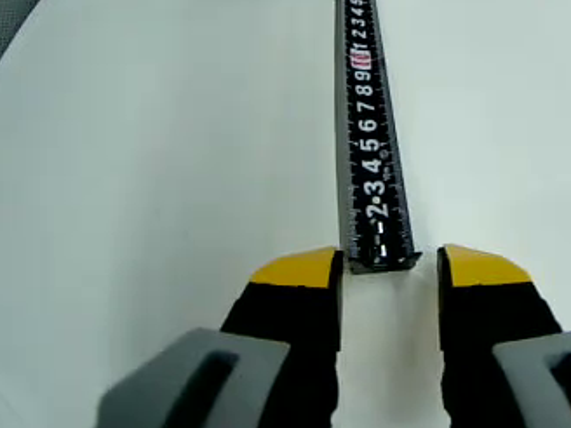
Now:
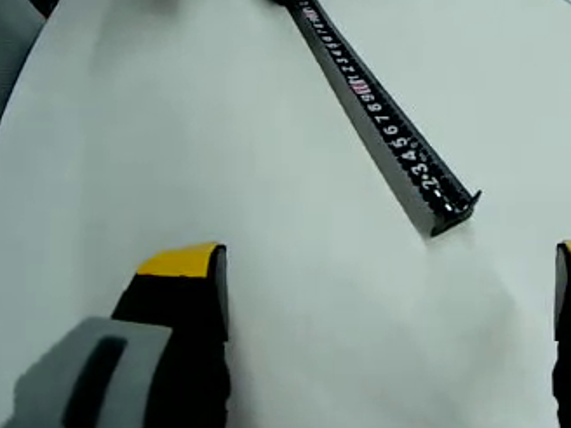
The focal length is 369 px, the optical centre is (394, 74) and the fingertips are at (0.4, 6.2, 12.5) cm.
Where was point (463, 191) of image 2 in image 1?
[408, 237]
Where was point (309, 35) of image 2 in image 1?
out of view
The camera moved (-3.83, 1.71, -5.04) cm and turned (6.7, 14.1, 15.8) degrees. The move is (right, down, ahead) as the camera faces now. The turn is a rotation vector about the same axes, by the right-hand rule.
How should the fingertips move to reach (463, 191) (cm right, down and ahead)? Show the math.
In image 1: (408, 237)
Lens distortion: noticeable, but triangulation still works here
Corrected for the turn = (408, 237) rotated by (-6.7, -14.1, -15.8) degrees = (369, 294)
Shift in y = 294 - 191 = 103 px
Pixels from centre = 294 - 74 = 220 px
Depth = (focal length * move down - pixels from centre * move ahead) / shift = (369 * 1.71 - 220 * (-5.04)) / 103 = (630.99 - (-1108.8)) / 103 = 1739.79 / 103 = 16.9 cm
Right of the camera ~ 3.3 cm
Down from the camera ~ 5.6 cm
From the fingertips = (right, down, depth) - fingertips = (3.3, 5.6, 16.9) - (0.4, 6.2, 12.5) = (2.9, -0.6, 4.4) cm
Between the fingers? no
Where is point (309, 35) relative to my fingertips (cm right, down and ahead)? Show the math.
In image 1: out of view, so can't triangulate
Estimated depth ~ 27.8 cm
Right of the camera ~ -6.6 cm
Down from the camera ~ -3.0 cm
From the fingertips = (right, down, depth) - fingertips = (-6.6, -3.0, 27.8) - (0.4, 6.2, 12.5) = (-7.0, -9.2, 15.3) cm
Between the fingers? no
